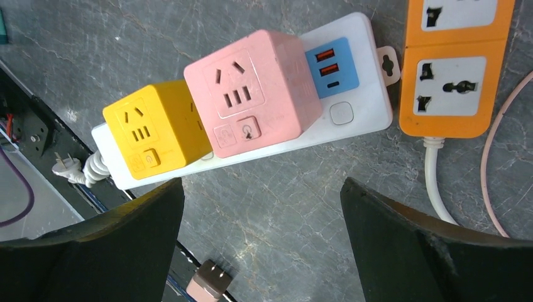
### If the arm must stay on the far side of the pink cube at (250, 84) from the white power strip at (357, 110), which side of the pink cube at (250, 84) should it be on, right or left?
left

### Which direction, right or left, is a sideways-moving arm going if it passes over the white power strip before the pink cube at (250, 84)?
left

